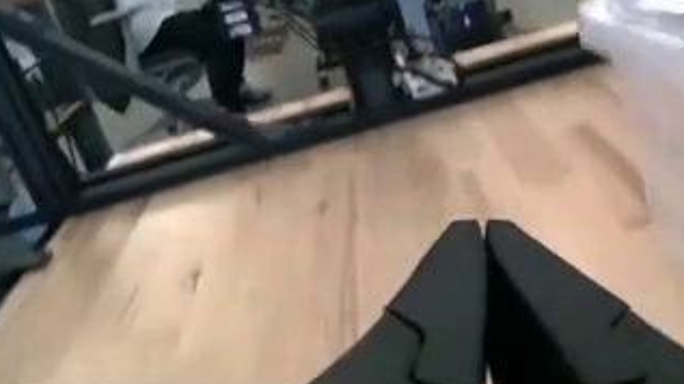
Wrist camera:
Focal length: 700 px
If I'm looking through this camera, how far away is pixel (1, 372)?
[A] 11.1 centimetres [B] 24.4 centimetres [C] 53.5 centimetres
C
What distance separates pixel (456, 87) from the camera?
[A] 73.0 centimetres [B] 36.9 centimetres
A
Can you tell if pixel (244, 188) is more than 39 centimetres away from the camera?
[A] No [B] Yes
B
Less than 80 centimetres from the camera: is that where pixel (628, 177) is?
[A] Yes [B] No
A
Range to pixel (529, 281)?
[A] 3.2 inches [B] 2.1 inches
A
